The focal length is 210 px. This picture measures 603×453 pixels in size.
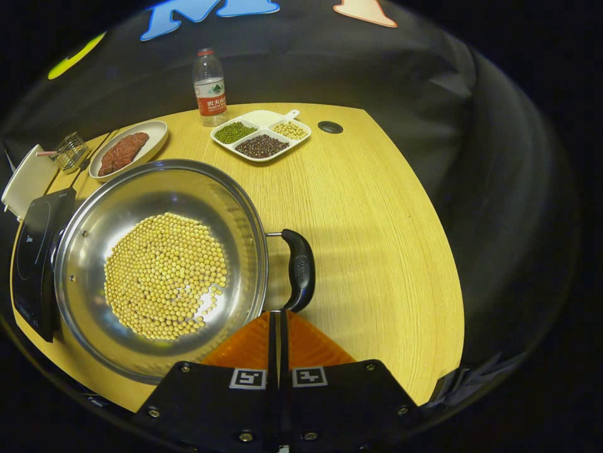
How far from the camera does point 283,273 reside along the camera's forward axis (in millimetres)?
216

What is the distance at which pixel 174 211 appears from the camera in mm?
219

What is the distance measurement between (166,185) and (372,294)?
0.289 m

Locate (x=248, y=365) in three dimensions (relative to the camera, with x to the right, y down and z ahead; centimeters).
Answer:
(-2.1, 7.2, 6.9)

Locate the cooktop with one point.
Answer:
(34, 261)

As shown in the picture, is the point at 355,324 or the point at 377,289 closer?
the point at 355,324

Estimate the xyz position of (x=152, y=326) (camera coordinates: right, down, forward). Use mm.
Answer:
(-156, 124, 148)

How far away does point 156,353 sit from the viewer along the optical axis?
12.3cm

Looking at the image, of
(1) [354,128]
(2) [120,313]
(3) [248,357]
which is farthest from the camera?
(1) [354,128]

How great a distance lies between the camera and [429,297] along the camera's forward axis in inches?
8.40

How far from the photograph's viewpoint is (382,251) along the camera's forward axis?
0.242 m

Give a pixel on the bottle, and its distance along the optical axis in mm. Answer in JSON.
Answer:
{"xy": [209, 87], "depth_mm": 271}

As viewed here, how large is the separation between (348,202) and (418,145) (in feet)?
1.487

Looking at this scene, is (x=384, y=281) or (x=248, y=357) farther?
(x=384, y=281)

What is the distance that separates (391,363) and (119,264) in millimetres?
363

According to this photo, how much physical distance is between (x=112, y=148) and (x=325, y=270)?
53.1 centimetres

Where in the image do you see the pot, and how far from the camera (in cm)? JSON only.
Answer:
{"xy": [159, 270], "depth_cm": 18.5}

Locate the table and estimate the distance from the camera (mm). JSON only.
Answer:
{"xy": [385, 251], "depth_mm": 242}

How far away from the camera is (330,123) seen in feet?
1.317

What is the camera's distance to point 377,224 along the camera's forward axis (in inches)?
10.36

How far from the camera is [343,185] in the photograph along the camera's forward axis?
0.295m
